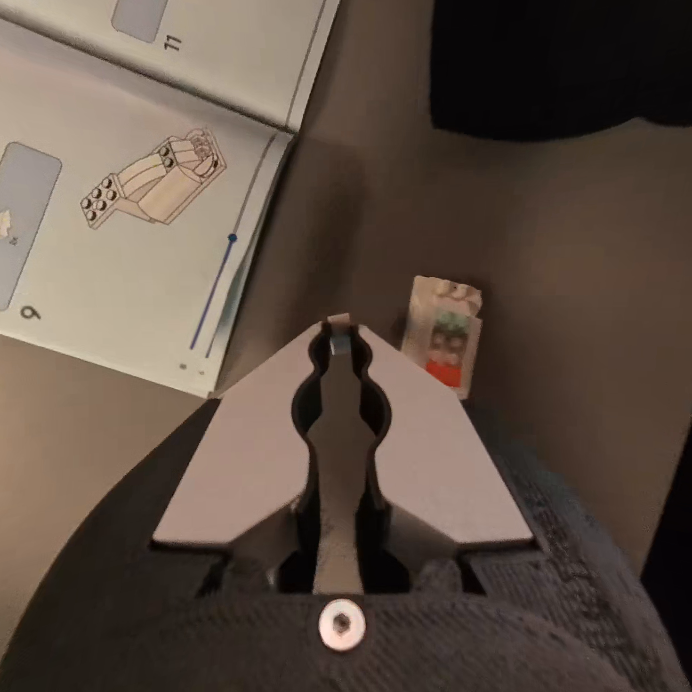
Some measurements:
<question>From the camera's point of view, is the spot at pixel (668, 576) or the spot at pixel (429, 496) farther away?</question>
<answer>the spot at pixel (668, 576)</answer>
<question>Depth of the spot at pixel (679, 496) from the viewer? Roughly is fine.</question>
<answer>21 cm</answer>
<question>Now determine: the spot at pixel (314, 458) or the spot at pixel (672, 118), which is farther from the camera?</question>
<answer>the spot at pixel (672, 118)</answer>
<question>Estimate the camera's range to the spot at pixel (483, 122). Roughly is fine.</question>
<answer>18 cm</answer>
<question>If I'm looking through this camera, how far away is the spot at pixel (545, 375)? Roughly is fine.</question>
<answer>19 cm</answer>
